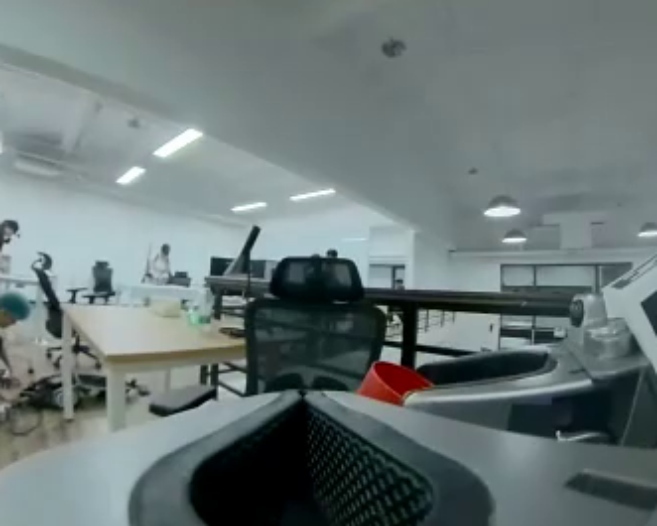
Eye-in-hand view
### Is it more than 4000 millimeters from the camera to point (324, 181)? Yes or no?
no

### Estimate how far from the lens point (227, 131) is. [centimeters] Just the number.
211.8

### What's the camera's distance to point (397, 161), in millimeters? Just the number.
4160

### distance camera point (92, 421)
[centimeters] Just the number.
140.3

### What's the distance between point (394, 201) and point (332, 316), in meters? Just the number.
3.557

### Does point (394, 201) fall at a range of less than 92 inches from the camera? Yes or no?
no

